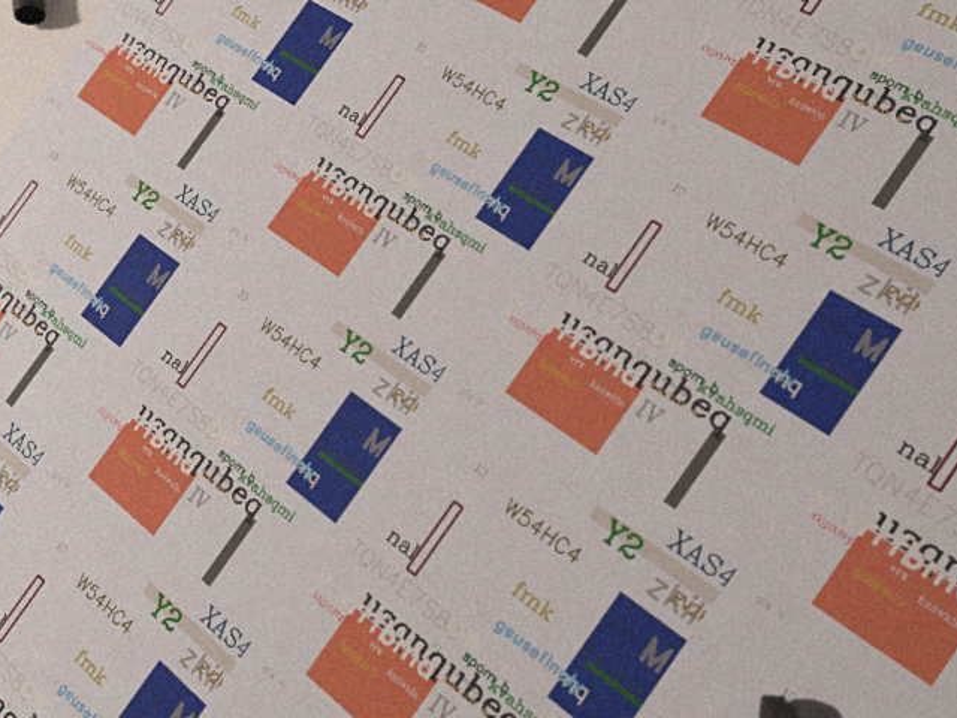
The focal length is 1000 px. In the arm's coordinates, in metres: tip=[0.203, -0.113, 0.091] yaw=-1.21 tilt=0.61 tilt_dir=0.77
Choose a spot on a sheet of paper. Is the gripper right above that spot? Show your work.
Sheet of paper: pixel (489, 373)
Spot straight below the gripper: (427, 683)
Error right in the picture ≈ 0.009 m
Error up in the picture ≈ 0.046 m
Picture right, in the arm's axes = (cos(yaw), sin(yaw)) = (cos(-1.21), sin(-1.21)) = (0.353, -0.936)
Picture up, in the arm's axes = (-sin(yaw), cos(yaw)) = (0.936, 0.353)
Move = error right · picture right + error up · picture up = 0.009 · (0.353, -0.936) + 0.046 · (0.936, 0.353) = (0.046, 0.008) m
New position = tip + move = (0.203, -0.113) + (0.046, 0.008) = (0.249, -0.105) m
Distance to move = √(0.046² + 0.008²) = 0.047 m
Lined up (within 0.02 m)? 0.047 ≥ 0.02, so no
